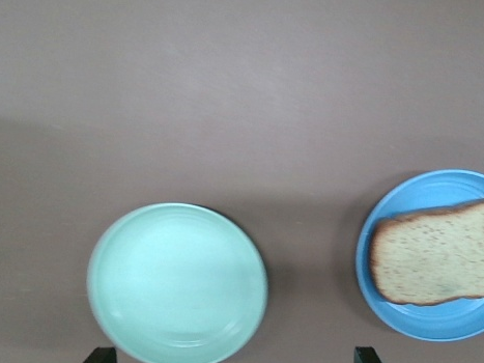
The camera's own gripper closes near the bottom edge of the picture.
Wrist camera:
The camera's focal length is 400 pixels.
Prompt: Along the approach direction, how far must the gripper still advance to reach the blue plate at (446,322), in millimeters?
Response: 293 mm

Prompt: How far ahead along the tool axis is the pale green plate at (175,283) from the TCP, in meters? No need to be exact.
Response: 0.30 m

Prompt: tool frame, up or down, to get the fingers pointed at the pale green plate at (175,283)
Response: down

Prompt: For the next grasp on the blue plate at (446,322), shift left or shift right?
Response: right

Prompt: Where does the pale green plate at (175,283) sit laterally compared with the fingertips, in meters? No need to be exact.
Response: left by 0.09 m

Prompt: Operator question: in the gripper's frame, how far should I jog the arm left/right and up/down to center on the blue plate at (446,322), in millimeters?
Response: right by 224 mm, down by 102 mm

